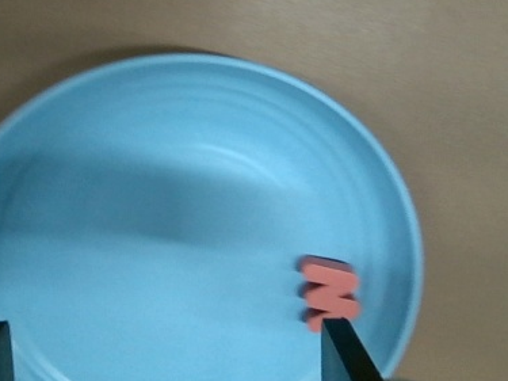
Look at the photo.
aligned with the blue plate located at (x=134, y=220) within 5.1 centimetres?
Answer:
Yes.
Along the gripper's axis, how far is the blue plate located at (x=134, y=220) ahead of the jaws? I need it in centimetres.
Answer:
6.5
